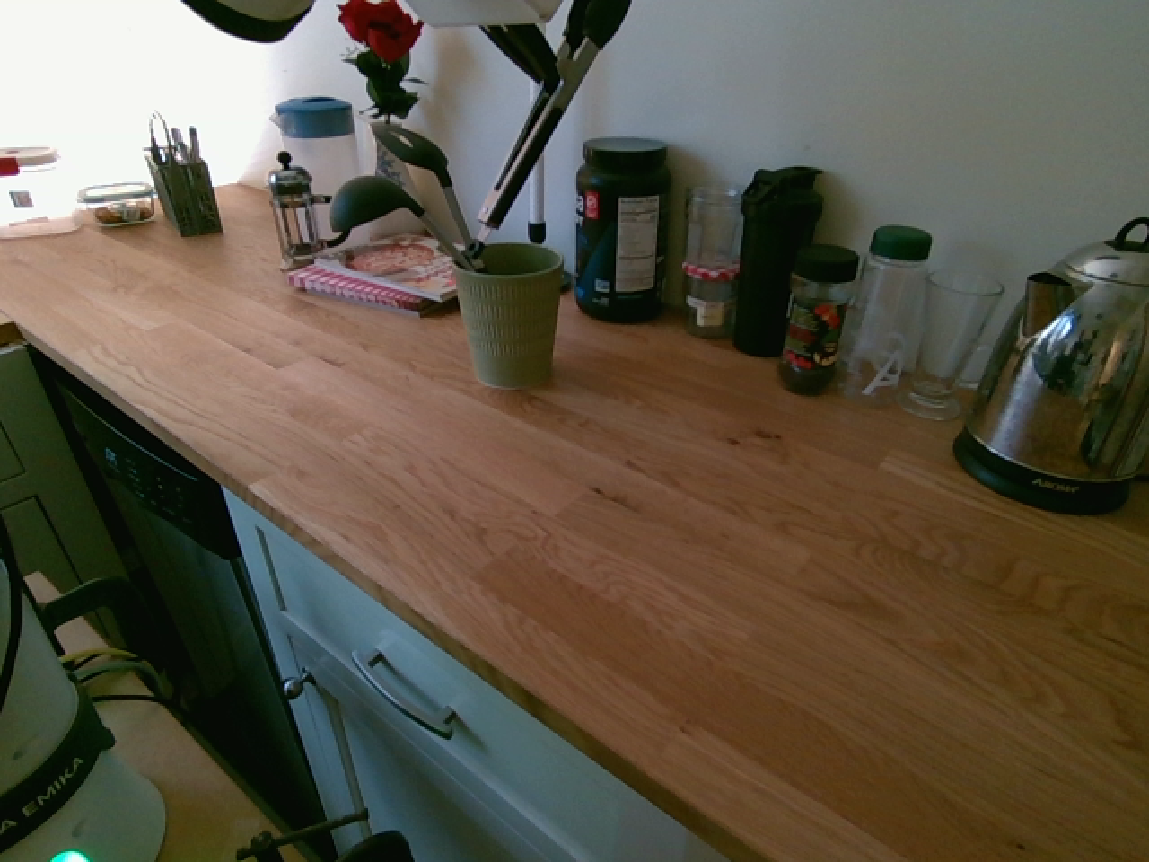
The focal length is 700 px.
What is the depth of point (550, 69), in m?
0.684
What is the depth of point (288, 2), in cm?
49.8
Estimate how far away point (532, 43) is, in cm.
65.5
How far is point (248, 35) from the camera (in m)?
0.515
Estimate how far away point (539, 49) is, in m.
0.664
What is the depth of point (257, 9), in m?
0.497
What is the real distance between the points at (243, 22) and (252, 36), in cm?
1.4
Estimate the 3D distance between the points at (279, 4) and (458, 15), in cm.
19.4
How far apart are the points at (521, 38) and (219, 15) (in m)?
0.258
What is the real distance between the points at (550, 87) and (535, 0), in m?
0.141
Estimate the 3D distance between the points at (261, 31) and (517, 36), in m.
0.227
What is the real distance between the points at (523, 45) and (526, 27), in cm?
1.5
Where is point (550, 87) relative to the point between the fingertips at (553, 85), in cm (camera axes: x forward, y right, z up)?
-1.2, -0.3, -0.8
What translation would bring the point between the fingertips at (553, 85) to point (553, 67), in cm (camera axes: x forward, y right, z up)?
-1.9, 0.1, 0.8
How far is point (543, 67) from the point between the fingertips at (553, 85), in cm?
3.1
